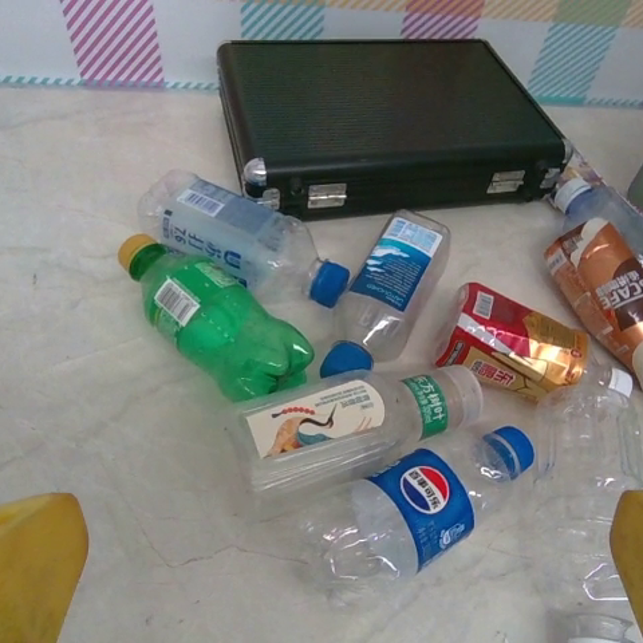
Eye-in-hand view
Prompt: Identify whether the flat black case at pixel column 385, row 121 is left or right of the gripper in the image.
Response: right

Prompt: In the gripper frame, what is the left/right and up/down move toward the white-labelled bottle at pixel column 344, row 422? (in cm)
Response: 0.1 right, 10.5 down

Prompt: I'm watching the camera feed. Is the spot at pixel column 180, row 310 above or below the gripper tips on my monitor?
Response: above

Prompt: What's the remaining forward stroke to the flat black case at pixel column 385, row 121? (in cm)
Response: 42.2

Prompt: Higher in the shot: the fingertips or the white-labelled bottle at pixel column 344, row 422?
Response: the white-labelled bottle at pixel column 344, row 422

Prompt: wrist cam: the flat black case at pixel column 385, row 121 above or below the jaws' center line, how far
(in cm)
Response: 3.0 up

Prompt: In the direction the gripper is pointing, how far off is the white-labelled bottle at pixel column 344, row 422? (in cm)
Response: 17.0

